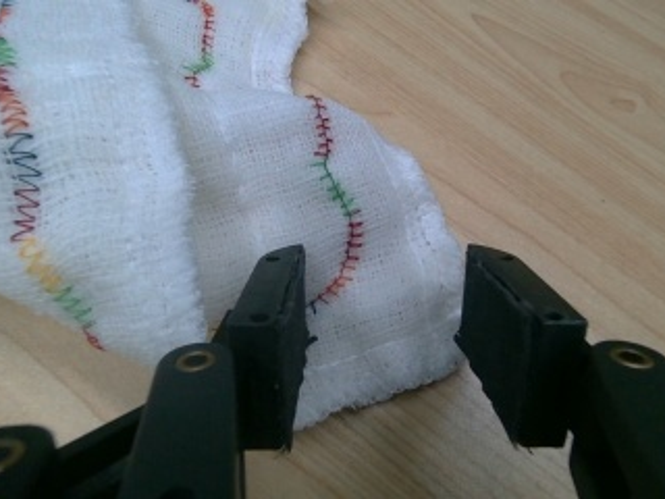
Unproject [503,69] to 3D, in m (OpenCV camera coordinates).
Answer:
(0.061, -0.064, 0.157)

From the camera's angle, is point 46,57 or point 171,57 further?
point 171,57

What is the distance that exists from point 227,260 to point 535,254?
0.086m

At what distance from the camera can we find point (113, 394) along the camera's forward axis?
102 mm

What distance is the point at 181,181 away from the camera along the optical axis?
0.088m

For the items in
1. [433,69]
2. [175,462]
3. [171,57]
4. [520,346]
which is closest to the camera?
[175,462]

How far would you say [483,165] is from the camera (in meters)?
0.139

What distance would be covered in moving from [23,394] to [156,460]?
74 mm

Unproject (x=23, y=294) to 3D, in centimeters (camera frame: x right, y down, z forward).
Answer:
(-5.8, 0.8, 8.6)

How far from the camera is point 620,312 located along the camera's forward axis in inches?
4.80

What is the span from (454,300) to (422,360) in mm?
15

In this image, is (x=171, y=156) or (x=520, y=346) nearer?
(x=520, y=346)

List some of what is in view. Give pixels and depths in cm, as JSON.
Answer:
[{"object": "cloth", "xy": [364, 271], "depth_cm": 9.8}]

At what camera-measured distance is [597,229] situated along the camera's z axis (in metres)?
0.133

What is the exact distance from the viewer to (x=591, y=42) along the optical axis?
16.8 cm

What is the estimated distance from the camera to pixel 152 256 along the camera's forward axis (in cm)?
8.5

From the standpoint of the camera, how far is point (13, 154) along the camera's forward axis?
0.273 feet
